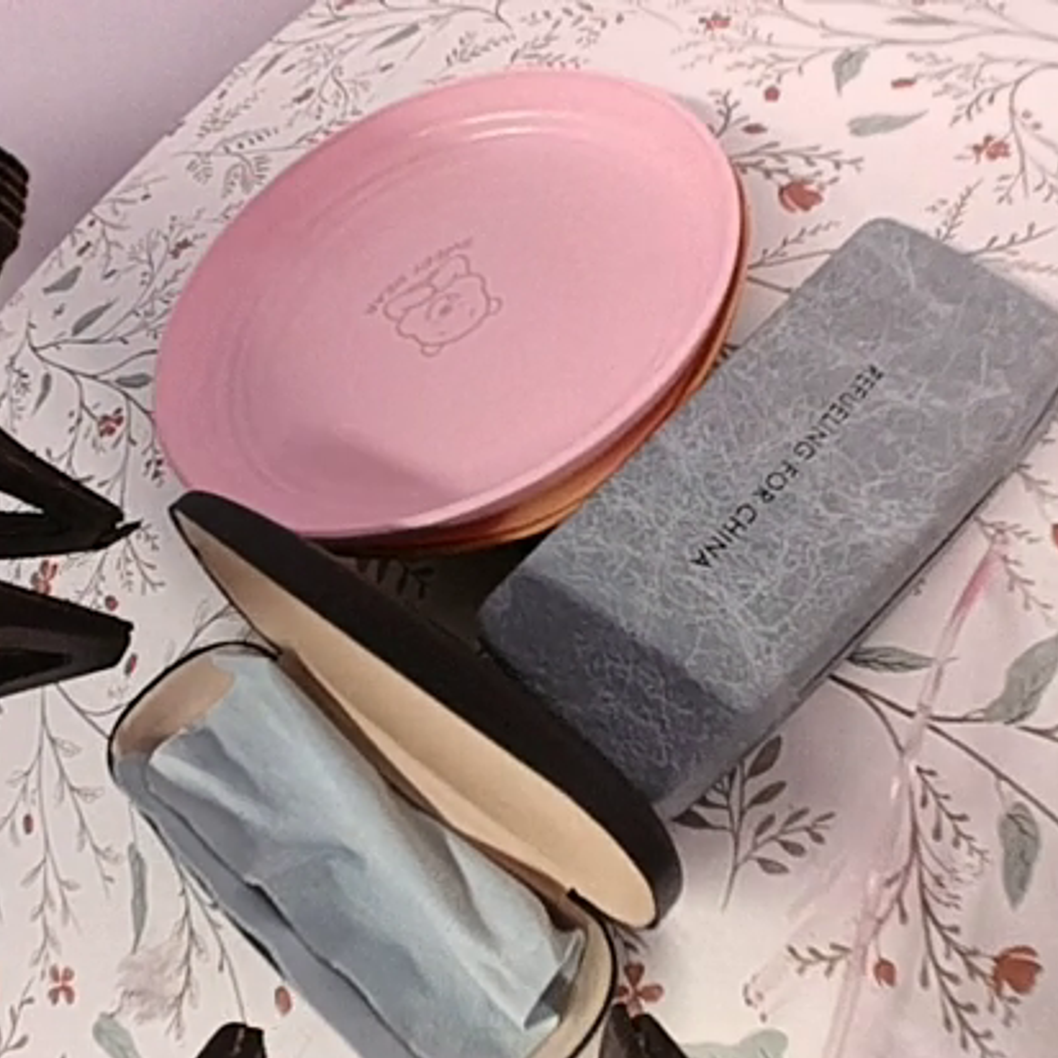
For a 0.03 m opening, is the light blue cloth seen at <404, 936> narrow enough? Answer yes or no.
no
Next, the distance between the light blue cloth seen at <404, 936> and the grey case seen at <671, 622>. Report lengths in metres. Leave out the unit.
0.097
